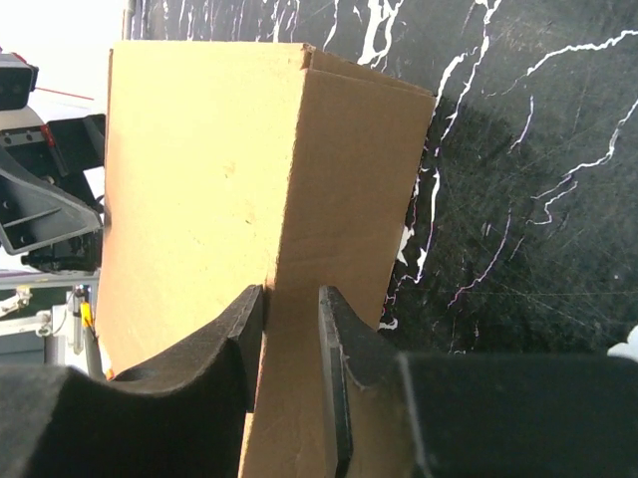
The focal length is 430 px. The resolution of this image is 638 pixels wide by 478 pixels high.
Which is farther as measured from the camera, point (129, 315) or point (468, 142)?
point (129, 315)

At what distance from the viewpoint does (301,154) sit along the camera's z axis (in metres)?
0.13

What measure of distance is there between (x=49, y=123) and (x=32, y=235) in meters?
0.11

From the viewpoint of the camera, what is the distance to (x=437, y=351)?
162 millimetres

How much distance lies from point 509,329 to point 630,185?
54 mm

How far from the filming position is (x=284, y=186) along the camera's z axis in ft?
0.44

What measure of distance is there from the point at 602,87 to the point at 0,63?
41.7cm

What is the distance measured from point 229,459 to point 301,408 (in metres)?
0.09

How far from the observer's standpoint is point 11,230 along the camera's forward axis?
1.098 ft

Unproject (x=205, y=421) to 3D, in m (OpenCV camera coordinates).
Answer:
(-0.018, 0.029, 0.068)

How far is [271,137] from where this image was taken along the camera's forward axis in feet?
0.46

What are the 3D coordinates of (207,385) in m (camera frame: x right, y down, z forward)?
(-0.018, 0.024, 0.071)

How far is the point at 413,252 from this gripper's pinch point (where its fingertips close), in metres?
0.06

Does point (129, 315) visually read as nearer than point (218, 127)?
No

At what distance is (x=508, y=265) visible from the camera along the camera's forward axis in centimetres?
13.7

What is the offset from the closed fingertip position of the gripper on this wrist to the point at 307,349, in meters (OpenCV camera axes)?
(0.006, 0.023, 0.016)

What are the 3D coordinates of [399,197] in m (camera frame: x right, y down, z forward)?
(0.031, -0.016, 0.169)

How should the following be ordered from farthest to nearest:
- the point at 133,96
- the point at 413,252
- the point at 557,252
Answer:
1. the point at 133,96
2. the point at 413,252
3. the point at 557,252

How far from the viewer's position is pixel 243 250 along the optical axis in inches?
6.27

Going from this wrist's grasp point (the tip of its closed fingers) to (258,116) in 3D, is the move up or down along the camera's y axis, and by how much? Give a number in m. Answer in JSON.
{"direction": "up", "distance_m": 0.061}

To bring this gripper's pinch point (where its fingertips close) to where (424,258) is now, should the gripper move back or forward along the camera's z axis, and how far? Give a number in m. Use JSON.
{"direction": "forward", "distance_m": 0.019}

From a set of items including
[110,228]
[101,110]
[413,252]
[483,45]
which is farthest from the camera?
[101,110]

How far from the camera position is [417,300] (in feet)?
0.56

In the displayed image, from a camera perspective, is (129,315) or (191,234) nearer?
(191,234)

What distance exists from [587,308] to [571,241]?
1.9 centimetres

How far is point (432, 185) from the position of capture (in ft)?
0.54
